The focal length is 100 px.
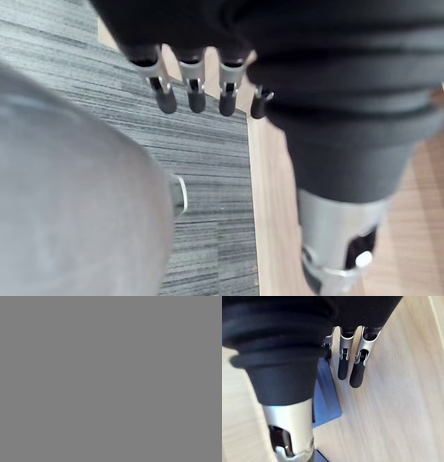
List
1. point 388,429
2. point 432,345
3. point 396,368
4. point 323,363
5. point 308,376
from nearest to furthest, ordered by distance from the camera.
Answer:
point 308,376, point 432,345, point 396,368, point 388,429, point 323,363

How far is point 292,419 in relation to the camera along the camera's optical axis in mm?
60

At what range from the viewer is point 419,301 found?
85 millimetres

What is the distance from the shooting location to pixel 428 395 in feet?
0.311

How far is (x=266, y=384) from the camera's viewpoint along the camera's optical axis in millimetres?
55

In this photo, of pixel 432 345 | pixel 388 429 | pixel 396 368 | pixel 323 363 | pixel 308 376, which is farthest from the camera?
pixel 323 363

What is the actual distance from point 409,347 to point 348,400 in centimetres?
11.9

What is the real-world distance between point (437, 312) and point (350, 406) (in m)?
0.156

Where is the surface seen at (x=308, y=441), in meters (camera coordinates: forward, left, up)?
(0.068, 0.014, -0.038)

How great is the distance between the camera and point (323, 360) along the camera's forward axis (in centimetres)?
19.0

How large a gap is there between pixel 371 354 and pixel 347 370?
0.159ft

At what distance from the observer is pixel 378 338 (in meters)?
0.115

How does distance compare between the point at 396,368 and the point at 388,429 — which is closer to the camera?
the point at 396,368

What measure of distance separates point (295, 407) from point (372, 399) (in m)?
0.113

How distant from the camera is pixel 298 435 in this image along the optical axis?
0.204ft

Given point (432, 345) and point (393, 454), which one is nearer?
point (432, 345)

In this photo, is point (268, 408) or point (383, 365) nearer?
point (268, 408)

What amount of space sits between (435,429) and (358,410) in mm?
93

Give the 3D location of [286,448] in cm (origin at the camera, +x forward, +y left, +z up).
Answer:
(6.2, 2.6, -3.9)

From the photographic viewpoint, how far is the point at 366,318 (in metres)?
0.064

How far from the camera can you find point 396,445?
0.132m

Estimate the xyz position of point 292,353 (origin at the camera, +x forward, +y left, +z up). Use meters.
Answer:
(0.050, 0.018, 0.014)

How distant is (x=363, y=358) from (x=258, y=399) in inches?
4.10
